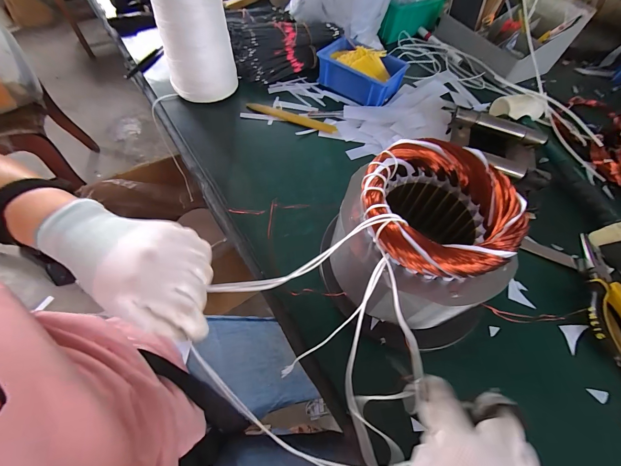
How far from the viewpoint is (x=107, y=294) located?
23.1 centimetres

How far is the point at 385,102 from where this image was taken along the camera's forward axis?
1.766ft

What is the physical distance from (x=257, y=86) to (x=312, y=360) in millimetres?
497

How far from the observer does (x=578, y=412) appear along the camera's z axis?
28.6 centimetres

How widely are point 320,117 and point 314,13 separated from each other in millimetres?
255

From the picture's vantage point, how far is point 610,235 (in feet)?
1.072

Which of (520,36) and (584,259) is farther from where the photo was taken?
(520,36)

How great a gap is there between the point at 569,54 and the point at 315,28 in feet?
2.058

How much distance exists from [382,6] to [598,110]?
1.519 feet

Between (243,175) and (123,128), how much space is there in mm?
1513

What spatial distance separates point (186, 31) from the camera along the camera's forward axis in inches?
16.20

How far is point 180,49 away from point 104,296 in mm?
389

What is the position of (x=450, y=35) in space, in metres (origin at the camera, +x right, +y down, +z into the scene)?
(0.319, -0.450, 0.649)

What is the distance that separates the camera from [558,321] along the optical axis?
33.0cm

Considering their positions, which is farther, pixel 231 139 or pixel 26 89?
pixel 26 89

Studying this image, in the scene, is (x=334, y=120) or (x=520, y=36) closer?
(x=334, y=120)

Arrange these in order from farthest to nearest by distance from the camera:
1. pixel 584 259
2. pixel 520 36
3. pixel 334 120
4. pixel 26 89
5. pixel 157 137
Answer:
pixel 157 137
pixel 26 89
pixel 520 36
pixel 334 120
pixel 584 259

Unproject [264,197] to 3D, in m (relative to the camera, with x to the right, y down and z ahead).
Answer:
(-0.065, -0.050, 0.402)

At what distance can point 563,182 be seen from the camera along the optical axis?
1.412ft

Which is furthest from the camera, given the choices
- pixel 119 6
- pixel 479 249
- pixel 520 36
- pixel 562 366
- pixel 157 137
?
pixel 157 137

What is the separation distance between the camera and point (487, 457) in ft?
0.575

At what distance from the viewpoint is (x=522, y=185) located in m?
0.404

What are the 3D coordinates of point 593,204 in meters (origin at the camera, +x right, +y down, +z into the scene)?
(0.414, -0.042, 0.416)
